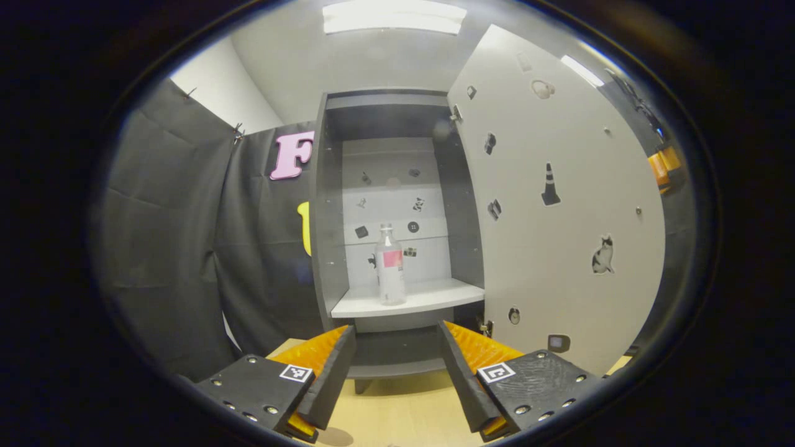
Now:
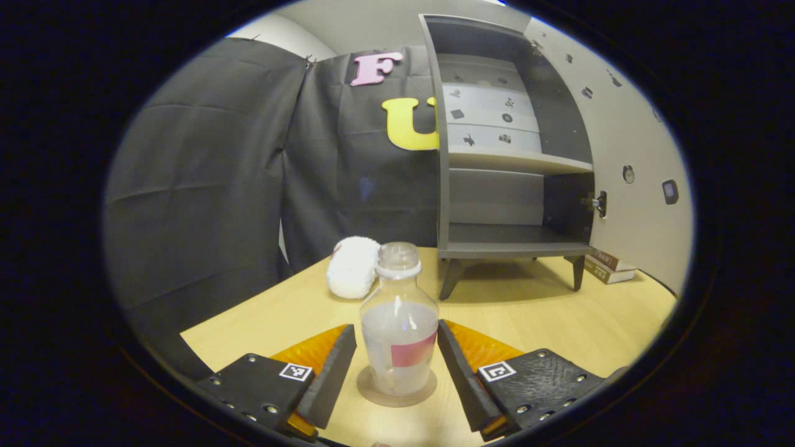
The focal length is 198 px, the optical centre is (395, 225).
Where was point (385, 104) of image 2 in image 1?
[300, 208]
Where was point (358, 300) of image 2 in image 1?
hidden
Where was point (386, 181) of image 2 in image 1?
[306, 292]
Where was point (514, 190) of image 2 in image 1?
hidden
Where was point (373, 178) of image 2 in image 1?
[294, 289]
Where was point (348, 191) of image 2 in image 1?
[275, 299]
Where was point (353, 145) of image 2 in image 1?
[273, 255]
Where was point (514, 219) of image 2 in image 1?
[424, 327]
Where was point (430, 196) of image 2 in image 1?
hidden
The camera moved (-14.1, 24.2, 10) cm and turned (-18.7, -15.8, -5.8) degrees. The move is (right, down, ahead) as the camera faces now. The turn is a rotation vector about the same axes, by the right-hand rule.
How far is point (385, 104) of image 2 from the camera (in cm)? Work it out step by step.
In image 1: (300, 208)
Lens distortion: too large to triangulate
Depth by eye ~ 77.2 cm
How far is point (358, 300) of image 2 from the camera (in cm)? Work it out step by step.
In image 1: hidden, so can't triangulate
Depth by eye ~ 41.9 cm
